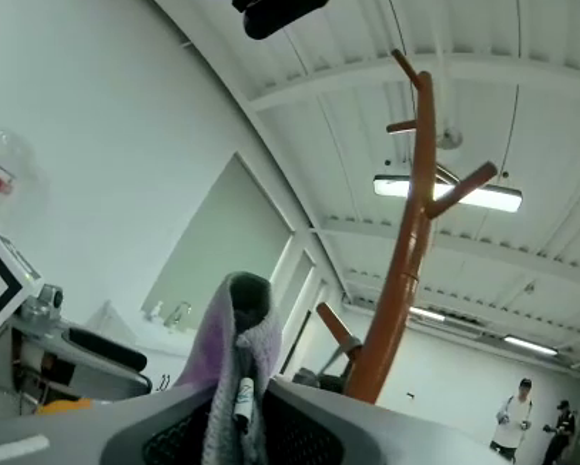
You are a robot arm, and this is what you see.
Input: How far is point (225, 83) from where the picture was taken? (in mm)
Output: Around 1583 millimeters.
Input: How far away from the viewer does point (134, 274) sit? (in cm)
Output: Around 120.7 centimeters.
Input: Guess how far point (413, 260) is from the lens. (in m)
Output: Around 0.206 meters.
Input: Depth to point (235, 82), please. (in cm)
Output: Around 157.8 centimeters.
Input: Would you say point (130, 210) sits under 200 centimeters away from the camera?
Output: Yes.
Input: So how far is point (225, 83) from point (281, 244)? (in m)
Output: Around 1.834 meters.
